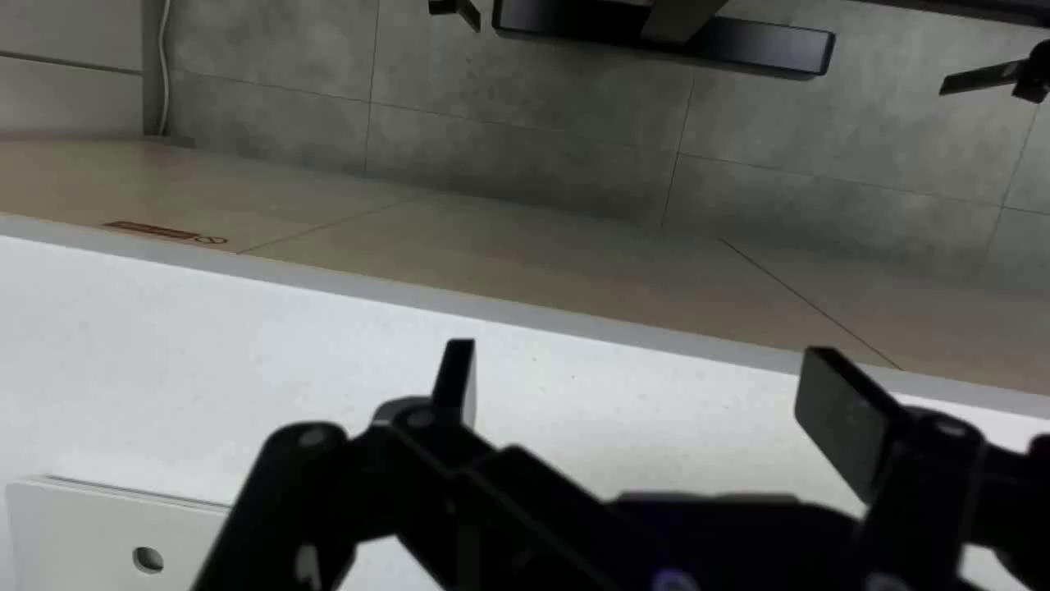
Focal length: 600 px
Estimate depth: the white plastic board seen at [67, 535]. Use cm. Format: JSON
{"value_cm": 39.7}

